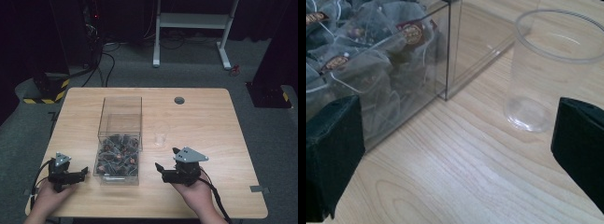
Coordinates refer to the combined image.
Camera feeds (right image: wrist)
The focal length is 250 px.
camera-nearest of the cup at (556, 67) and the spot at pixel (530, 2) = the cup at (556, 67)
the tea bags at (323, 41) camera range = 18.2 cm
lens-to-spot at pixel (361, 182) distance = 20.1 cm
the spot at pixel (344, 21) camera distance = 20.1 cm
Distance (the cup at (556, 67), the spot at pixel (548, 71)) = 0.6 cm
sensor-to-spot at pixel (548, 71) distance = 18.2 cm
the spot at pixel (599, 219) z distance from camera = 19.8 cm
depth reading for the spot at pixel (504, 87) = 28.3 cm
